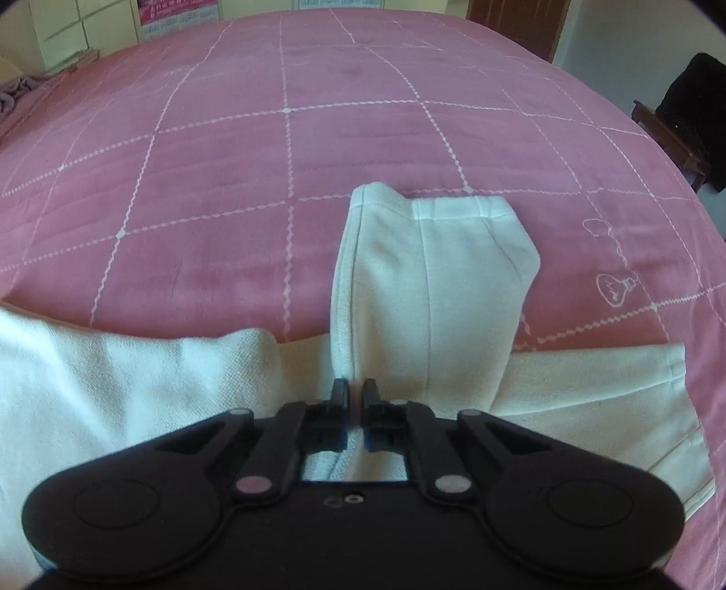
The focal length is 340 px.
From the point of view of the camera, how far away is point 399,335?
0.505ft

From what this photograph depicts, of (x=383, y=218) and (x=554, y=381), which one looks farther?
(x=383, y=218)

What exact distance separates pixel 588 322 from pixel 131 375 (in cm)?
27.4

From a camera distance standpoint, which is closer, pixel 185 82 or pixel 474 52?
pixel 185 82

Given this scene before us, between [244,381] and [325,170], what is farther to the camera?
[325,170]

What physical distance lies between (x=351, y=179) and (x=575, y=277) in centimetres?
18.4

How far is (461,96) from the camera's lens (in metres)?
0.330

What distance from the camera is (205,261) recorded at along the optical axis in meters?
0.208

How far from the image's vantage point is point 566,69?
1.747 meters

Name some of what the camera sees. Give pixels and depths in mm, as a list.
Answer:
- wide bed [226,159]: 260 mm

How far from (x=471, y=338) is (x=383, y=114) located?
0.831ft

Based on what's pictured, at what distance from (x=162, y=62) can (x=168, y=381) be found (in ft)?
2.296

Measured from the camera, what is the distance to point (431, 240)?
185 mm

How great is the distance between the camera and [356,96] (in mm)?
314

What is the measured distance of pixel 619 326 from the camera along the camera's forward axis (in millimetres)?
186

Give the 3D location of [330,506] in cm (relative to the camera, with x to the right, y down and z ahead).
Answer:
(-0.4, 3.5, 5.2)

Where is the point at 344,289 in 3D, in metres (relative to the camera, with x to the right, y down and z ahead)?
(-0.005, -0.009, 0.156)

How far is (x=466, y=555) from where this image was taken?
1.55 inches
